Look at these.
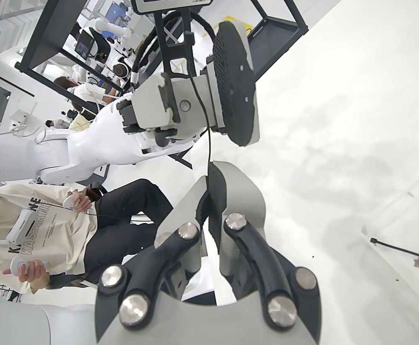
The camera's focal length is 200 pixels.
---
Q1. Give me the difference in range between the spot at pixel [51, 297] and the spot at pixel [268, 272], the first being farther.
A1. 1953 mm

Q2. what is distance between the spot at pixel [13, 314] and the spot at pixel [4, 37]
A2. 4741 mm

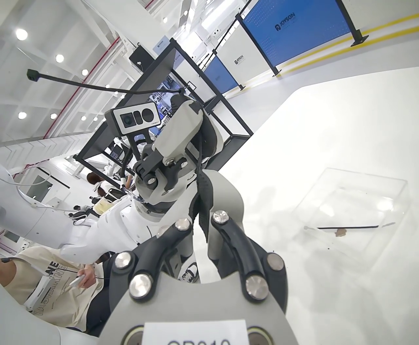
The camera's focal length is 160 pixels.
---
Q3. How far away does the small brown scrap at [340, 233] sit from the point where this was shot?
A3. 198 mm

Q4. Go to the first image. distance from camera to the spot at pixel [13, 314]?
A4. 307 mm

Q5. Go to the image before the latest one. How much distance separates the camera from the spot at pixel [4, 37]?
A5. 2952 mm

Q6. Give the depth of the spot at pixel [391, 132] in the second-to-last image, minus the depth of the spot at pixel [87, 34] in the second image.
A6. -2605 mm

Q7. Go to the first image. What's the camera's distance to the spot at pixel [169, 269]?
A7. 75 mm

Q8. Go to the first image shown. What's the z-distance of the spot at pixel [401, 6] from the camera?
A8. 249 mm

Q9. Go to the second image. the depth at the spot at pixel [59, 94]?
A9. 3248 mm

